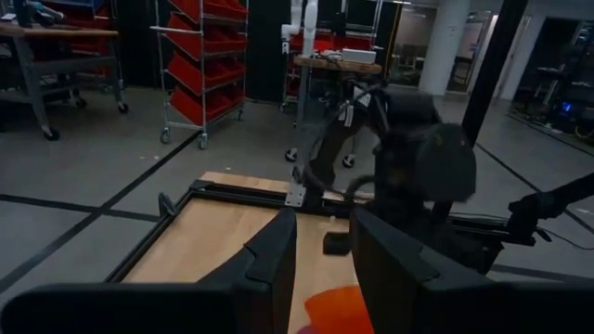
1. what is distance between the point at column 379, row 318 and the point at column 42, row 131
(A) 2.5 metres
(B) 1.6 metres
(C) 4.0 metres
(D) 1.0 metres
(C)
2. depth from camera for the point at column 561, row 66
(A) 5.2 metres
(B) 7.4 metres
(A)
3. How far apart are the point at column 367, row 135 and the point at column 422, row 268 in real space, point to point?
(A) 8.4 metres
(B) 5.8 metres
(C) 4.0 metres
(C)
4. What's the range from the camera to the point at column 42, row 131?
(A) 4.4 metres
(B) 3.0 metres
(B)
5. The point at column 285, row 49 — depth?
(A) 5.6 metres
(B) 2.7 metres
(B)
6. quick check: the point at column 367, row 135 or the point at column 379, row 318 closer to cam?
(A) the point at column 367, row 135
(B) the point at column 379, row 318
(B)
